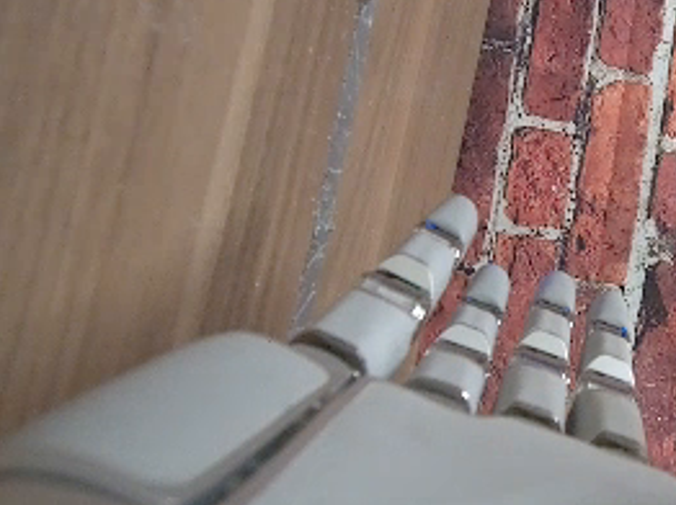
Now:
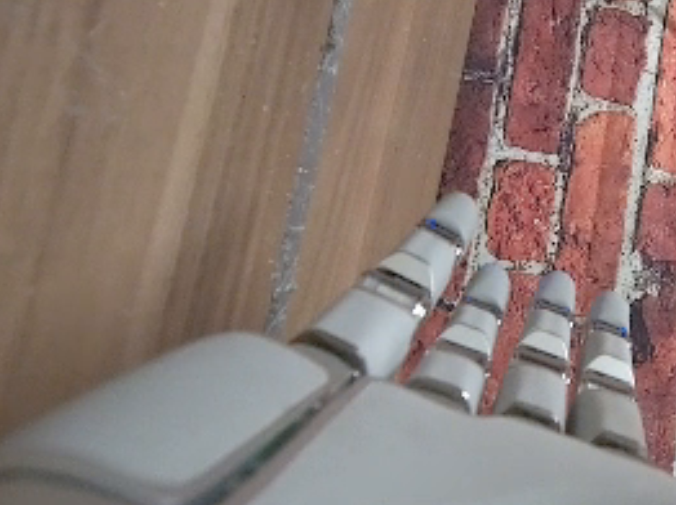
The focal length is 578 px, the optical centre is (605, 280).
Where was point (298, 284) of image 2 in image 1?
[335, 226]
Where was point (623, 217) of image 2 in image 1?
[638, 185]
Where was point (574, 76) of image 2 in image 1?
[591, 45]
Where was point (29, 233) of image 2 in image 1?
[120, 134]
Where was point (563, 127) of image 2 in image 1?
[581, 96]
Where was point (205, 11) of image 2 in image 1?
out of view
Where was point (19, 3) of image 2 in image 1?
out of view
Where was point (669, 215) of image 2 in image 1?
out of view
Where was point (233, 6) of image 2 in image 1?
out of view
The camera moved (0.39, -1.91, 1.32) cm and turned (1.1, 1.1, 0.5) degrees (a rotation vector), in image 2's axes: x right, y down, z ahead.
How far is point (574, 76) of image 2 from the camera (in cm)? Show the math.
Same point in image 1: (591, 45)
Lens distortion: small, but non-square pixels can throw off triangulation
Depth by eye ≈ 53.0 cm
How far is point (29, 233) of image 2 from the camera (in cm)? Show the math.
Same point in image 1: (120, 134)
Lens distortion: small, but non-square pixels can throw off triangulation
Depth by eye ≈ 12.1 cm
